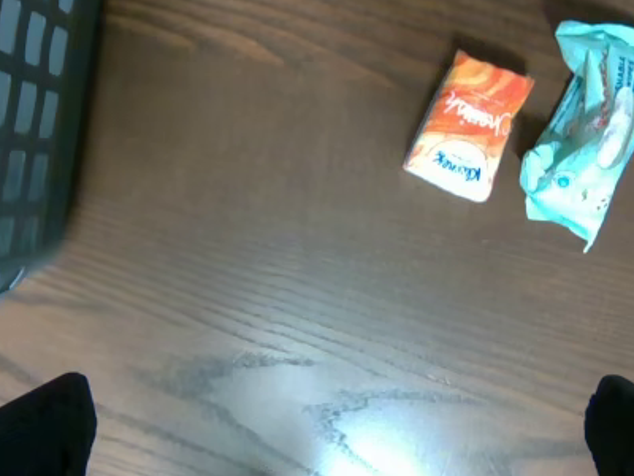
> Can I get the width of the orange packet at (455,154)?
Roughly 0.046 m
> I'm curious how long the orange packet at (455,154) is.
Roughly 0.072 m
